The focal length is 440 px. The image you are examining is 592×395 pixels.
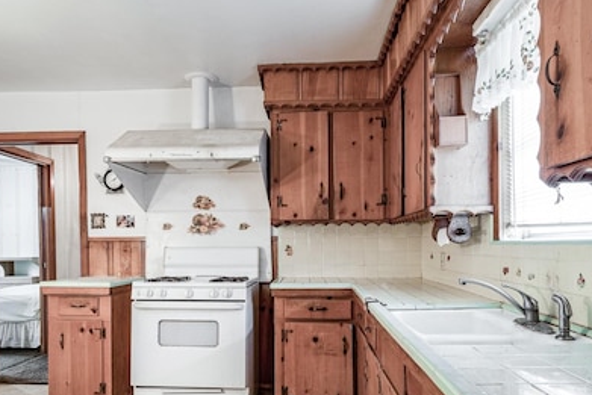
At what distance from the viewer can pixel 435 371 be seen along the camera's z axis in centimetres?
96

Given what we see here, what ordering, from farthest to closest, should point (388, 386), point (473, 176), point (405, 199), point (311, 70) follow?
1. point (311, 70)
2. point (405, 199)
3. point (473, 176)
4. point (388, 386)

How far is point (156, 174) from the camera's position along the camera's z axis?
3.46 metres

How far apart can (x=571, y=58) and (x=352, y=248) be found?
98.4 inches

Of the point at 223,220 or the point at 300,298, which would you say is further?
the point at 223,220

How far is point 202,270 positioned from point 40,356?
236cm

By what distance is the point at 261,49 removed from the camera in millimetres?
2950

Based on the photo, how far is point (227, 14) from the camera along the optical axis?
2525mm

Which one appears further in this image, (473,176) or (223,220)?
(223,220)

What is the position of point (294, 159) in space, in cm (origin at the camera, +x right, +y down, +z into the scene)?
(-2, -25, 315)

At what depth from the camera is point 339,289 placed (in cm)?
274

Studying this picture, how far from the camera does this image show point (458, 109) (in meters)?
2.24

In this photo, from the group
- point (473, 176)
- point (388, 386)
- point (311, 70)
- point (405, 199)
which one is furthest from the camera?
point (311, 70)

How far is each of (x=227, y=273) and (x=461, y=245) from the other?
5.55 ft

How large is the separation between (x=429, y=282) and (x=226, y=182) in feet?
5.49

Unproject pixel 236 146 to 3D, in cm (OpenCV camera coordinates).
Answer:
(-39, -32, 290)

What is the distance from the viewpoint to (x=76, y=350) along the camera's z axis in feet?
9.41

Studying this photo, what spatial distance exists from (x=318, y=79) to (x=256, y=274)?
147 centimetres

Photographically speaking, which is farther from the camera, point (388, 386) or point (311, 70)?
point (311, 70)

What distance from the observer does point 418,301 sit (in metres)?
2.05

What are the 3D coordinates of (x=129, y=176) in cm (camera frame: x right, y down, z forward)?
(-120, -14, 317)

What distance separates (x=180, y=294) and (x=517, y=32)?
7.34 feet

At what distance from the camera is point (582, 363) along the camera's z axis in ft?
3.38
